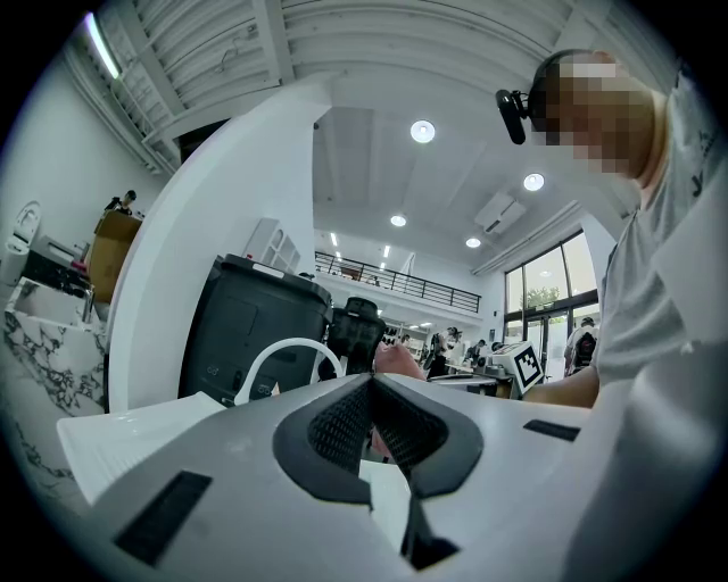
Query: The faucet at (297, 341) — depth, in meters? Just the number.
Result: 0.34
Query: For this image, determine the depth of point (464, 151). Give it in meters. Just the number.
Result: 3.50
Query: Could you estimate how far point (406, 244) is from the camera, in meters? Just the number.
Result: 6.68
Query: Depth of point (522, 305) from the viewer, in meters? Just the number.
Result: 4.65
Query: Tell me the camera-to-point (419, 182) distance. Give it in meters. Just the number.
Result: 4.93
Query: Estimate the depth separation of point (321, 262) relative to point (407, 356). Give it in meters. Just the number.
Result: 6.04
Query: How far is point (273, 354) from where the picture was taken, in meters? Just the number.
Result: 0.62
